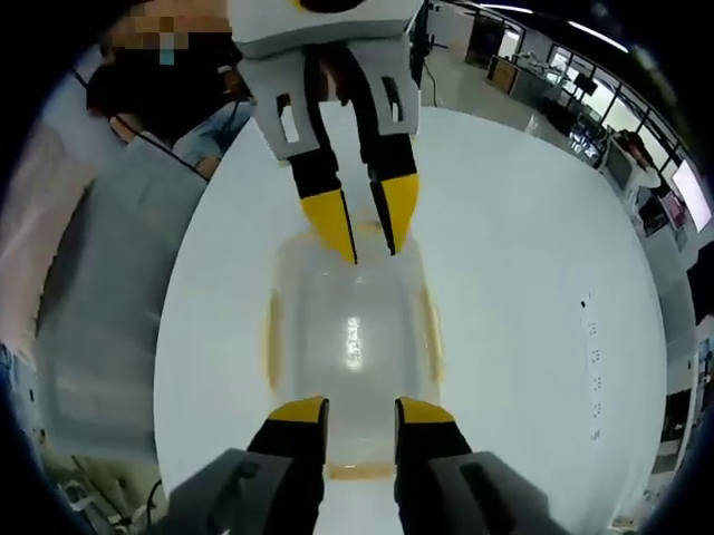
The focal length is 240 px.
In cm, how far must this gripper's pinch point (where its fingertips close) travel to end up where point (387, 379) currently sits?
8.4

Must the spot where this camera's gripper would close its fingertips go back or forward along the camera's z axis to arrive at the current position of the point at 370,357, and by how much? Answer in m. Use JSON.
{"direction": "forward", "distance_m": 0.085}

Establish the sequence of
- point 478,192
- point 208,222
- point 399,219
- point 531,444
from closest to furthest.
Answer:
point 399,219, point 531,444, point 208,222, point 478,192

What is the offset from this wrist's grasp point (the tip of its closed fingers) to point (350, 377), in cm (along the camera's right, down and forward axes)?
(-1.8, 2.9, 7.8)

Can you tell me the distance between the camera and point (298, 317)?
227 millimetres

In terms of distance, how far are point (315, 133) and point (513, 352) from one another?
27.0cm

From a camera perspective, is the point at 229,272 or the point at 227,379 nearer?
the point at 227,379

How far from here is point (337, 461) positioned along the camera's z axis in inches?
6.79

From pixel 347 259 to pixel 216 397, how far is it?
0.649 feet

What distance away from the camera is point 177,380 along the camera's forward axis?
193 mm

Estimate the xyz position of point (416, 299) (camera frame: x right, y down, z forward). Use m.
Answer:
(0.059, 0.014, 0.236)

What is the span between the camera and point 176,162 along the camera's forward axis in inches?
10.31

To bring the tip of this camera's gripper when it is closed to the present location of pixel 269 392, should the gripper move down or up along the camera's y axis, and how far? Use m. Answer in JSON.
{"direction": "down", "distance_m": 0.047}

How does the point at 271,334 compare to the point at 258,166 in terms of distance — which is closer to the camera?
the point at 271,334

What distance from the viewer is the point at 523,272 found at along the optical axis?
0.824 ft

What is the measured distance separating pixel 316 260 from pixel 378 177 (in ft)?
0.48

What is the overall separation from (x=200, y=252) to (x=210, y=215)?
0.207ft

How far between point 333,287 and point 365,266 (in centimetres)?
4.1

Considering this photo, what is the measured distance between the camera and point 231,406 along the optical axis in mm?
188

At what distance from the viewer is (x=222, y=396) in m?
0.19

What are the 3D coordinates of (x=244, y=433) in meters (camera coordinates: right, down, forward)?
(-0.112, 0.144, 0.178)

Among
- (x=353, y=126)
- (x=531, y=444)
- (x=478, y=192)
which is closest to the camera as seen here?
(x=531, y=444)

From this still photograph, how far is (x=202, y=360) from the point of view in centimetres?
20.5

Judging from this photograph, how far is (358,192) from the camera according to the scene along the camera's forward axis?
291 mm

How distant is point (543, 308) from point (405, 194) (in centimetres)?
25.0

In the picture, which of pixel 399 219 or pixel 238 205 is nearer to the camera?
pixel 399 219

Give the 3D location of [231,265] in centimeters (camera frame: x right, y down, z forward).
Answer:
(-15.0, -2.4, 24.9)
